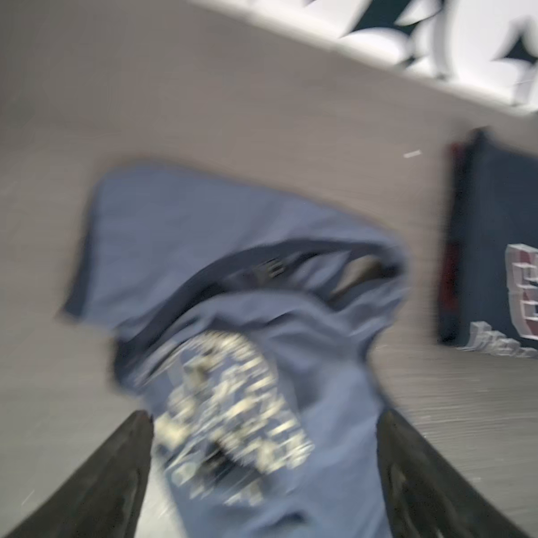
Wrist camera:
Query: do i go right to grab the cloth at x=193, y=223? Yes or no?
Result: no
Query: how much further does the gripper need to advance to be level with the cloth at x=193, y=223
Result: 8.7in
